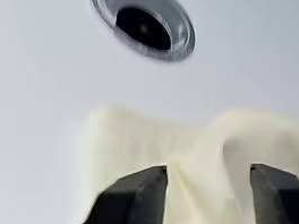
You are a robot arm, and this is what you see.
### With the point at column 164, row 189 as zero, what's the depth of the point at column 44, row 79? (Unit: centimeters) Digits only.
9.5

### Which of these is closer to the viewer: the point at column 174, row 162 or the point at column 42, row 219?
point at column 42, row 219

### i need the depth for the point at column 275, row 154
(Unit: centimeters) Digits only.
18.9

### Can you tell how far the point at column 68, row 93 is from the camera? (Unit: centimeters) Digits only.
18.8

